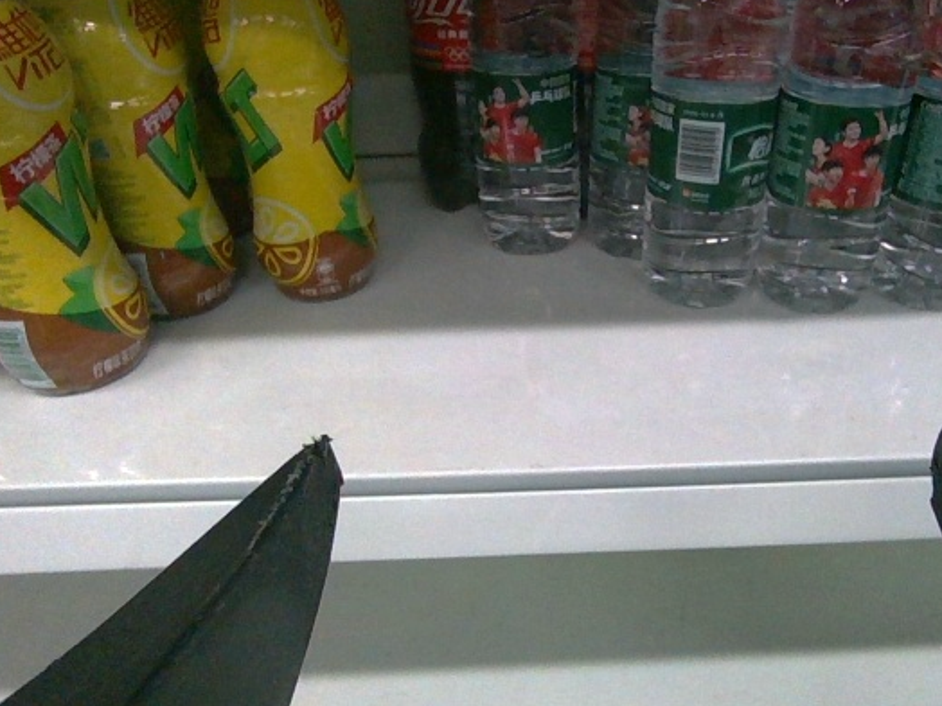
fingers closest to the white shelf board or the green label seen at (712, 148) - the white shelf board
